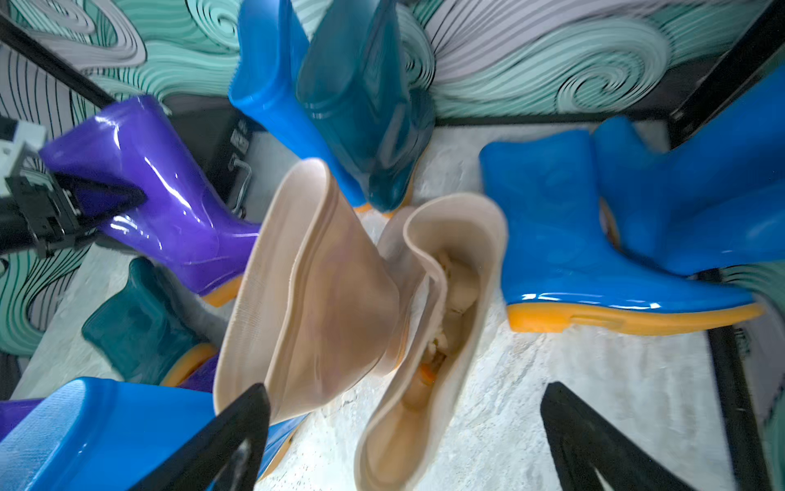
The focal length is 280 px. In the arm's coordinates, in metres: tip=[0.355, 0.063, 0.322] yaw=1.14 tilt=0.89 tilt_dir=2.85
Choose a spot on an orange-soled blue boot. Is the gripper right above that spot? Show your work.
Orange-soled blue boot: pixel (552, 229)
Spot straight below the gripper: (437, 381)
Offset right in the image ~ 0.162 m
Offset up in the image ~ 0.174 m
Image right, in the arm's axes = (cos(yaw), sin(yaw)) = (cos(1.14), sin(1.14)) = (0.418, 0.909)
Image up, in the arm's axes = (-sin(yaw), cos(yaw)) = (-0.909, 0.418)
Move = offset right * image right + offset up * image up = 0.162 * (0.418, 0.909) + 0.174 * (-0.909, 0.418) = (-0.090, 0.220) m
New position = tip + move = (0.355, 0.063) + (-0.090, 0.220) = (0.265, 0.283) m
Distance to move = sqrt((-0.090)**2 + 0.220**2) = 0.238 m
Lined up (within 0.02 m)? 0.238 >= 0.02, so no
